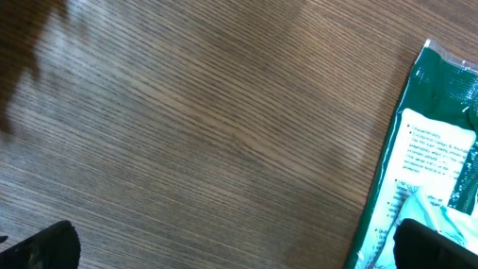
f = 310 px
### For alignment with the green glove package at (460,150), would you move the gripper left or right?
Right

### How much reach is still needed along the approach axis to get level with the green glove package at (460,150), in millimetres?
Roughly 105 millimetres

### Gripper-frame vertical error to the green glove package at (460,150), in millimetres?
Down 29 millimetres

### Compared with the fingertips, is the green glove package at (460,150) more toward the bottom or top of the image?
Top

